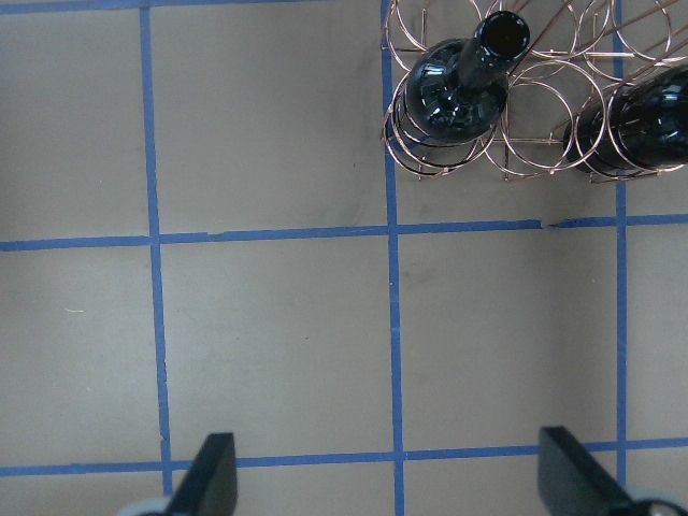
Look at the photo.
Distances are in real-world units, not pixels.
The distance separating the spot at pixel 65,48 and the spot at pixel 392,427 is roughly 51.2 cm.
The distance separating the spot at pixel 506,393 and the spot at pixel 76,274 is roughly 46.3 cm.
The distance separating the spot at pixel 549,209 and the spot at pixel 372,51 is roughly 24.3 cm.
